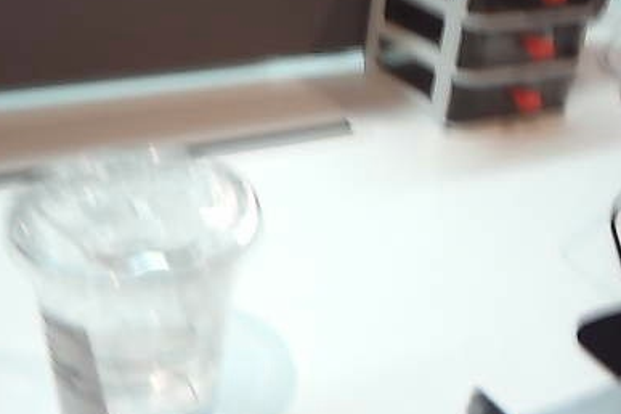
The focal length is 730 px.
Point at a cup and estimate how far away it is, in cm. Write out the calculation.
Location: (132, 320)
Edge pixels: (43, 334), (233, 276)
Size in pixels = sqrt((233 - 43)^2 + (334 - 276)^2) = 199 px
Real size: about 7.3 cm
Distance = focal length * real size / size in pixels = 730 * 7.3 / 199 = 26.8 cm
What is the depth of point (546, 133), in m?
0.641
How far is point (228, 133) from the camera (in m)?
0.614
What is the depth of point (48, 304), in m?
0.256
